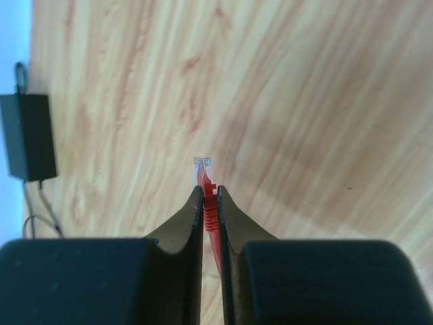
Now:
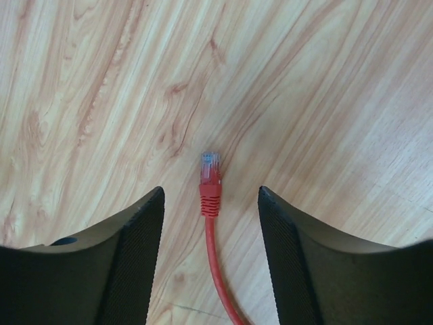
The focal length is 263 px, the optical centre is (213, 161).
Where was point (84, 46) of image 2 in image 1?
[114, 38]
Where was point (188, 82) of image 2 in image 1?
[200, 55]
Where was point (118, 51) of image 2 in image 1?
[139, 37]
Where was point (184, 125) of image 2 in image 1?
[200, 98]
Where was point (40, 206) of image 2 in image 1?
[95, 187]
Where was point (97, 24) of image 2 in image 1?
[121, 16]
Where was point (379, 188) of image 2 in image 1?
[408, 140]
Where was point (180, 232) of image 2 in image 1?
hidden
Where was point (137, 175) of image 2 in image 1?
[165, 151]
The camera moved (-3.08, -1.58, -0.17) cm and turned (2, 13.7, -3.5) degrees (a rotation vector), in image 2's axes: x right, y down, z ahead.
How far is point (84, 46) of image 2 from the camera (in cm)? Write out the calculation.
Match in image 1: (114, 38)
Lens distortion: small
Without the rotation = (114, 38) rotated by (-2, -13.7, 3.5) degrees = (45, 26)
Parallax in x = 45 - 84 = -39 px
Pixels from centre = 45 - 213 = -168 px
Depth = (focal length * move right - pixels from centre * move ahead) / parallax = (263 * (-3.08) - (-168) * (-0.17)) / (-39) = (-810.04 - 28.56) / (-39) = -838.6 / (-39) = 21.5 cm
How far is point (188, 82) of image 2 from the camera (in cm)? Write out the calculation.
Match in image 1: (200, 55)
Lens distortion: small
Without the rotation = (200, 55) rotated by (-2, -13.7, 3.5) degrees = (142, 59)
Parallax in x = 142 - 188 = -46 px
Pixels from centre = 142 - 213 = -71 px
Depth = (focal length * move right - pixels from centre * move ahead) / parallax = (263 * (-3.08) - (-71) * (-0.17)) / (-46) = (-810.04 - 12.07) / (-46) = -822.11 / (-46) = 17.9 cm
